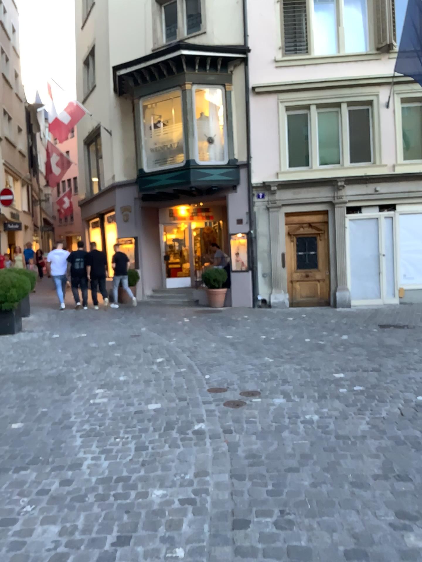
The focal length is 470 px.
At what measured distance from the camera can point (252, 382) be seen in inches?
184

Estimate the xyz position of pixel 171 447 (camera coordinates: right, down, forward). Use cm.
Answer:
(-25, 114, 312)

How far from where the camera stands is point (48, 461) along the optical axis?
2967mm

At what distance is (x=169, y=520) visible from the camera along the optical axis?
2.26 meters

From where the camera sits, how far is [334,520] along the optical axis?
2193 millimetres

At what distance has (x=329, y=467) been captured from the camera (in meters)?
2.73

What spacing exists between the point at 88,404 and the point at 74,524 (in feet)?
6.36

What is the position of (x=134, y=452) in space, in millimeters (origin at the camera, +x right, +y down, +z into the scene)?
(-492, 1150, 3066)

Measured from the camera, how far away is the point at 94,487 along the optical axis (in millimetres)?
2598

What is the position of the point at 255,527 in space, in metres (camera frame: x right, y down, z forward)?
(0.21, 1.16, 2.18)

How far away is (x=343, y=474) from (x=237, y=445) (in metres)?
0.73

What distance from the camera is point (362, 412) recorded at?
12.0 ft

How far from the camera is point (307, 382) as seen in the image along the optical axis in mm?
4590

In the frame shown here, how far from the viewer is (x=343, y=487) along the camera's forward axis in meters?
2.49
